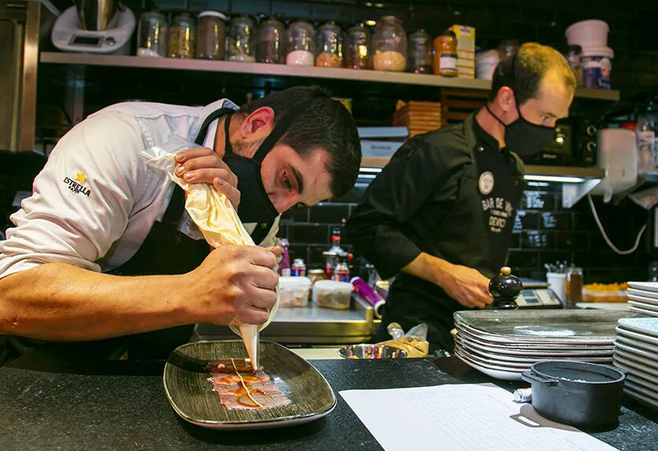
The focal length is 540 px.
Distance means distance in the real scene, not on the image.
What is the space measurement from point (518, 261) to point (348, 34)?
174cm

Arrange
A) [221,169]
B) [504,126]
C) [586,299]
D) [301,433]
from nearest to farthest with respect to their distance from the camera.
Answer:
[301,433], [221,169], [504,126], [586,299]

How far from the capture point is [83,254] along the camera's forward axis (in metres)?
1.08

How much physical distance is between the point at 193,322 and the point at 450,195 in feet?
4.55

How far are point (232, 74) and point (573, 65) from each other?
6.14 ft

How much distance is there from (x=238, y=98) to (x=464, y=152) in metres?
1.43

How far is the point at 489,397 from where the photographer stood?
0.96m

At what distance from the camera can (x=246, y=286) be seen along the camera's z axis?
0.94 m

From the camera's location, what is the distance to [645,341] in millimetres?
935

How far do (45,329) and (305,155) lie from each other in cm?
68

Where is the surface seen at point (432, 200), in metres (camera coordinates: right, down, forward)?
(0.41, -0.10, 2.14)

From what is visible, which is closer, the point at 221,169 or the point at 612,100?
the point at 221,169

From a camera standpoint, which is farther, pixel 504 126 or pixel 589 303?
pixel 589 303

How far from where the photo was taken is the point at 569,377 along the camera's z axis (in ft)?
2.93

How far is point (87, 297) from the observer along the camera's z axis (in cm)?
97

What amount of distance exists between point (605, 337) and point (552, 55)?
1.52m

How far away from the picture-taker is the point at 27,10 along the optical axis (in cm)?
250

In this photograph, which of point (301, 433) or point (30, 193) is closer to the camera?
point (301, 433)

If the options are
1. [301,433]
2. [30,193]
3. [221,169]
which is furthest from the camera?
[30,193]

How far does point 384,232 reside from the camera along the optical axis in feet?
6.66

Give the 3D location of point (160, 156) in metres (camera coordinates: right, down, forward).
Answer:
(-0.36, -0.15, 1.16)

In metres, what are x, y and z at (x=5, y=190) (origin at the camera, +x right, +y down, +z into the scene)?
(-1.74, -0.19, 2.87)

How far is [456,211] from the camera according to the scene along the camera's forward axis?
7.02ft
